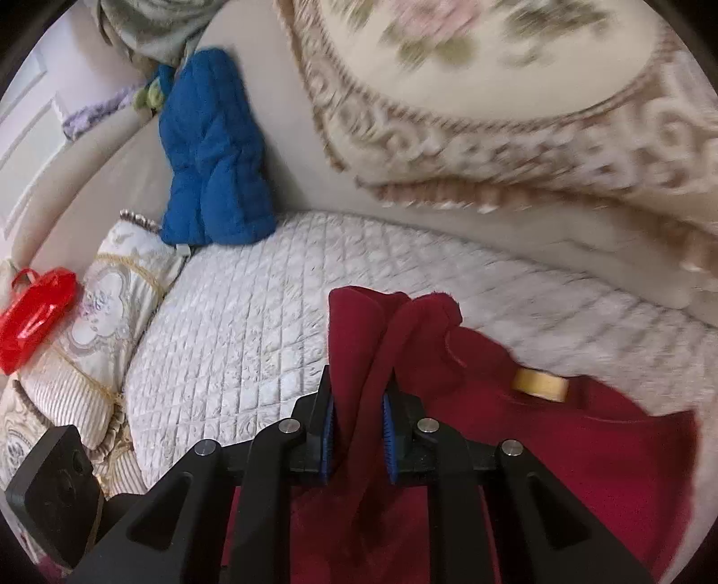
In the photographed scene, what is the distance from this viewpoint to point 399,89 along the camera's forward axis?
14.9 centimetres

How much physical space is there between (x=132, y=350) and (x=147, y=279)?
0.18 m

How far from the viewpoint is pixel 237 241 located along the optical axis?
511mm

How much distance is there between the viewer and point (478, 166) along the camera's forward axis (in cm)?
16.2

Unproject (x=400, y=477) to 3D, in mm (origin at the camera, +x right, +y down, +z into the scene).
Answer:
(11, 48, 63)

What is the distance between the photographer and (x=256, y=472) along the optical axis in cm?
5.6

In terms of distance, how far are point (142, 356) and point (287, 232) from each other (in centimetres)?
42.4

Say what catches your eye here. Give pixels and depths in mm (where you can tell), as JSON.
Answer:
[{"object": "red bag", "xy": [34, 310]}, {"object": "red shirt", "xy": [561, 449]}, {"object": "blue quilted cloth", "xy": [211, 153], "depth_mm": 424}, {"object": "striped cream pillow", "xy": [85, 355]}]

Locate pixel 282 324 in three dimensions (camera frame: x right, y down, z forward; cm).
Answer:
(-9.9, 2.9, 34.4)

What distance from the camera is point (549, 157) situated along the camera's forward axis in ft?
0.38

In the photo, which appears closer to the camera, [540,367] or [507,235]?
[540,367]

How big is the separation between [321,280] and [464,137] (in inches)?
10.29

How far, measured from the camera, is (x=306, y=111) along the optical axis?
330 millimetres

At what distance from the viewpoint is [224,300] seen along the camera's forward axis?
43.2 centimetres

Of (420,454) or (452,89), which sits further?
(452,89)

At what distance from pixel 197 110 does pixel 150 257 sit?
1.264 ft

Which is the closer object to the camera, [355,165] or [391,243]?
[355,165]

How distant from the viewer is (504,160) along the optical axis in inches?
5.62
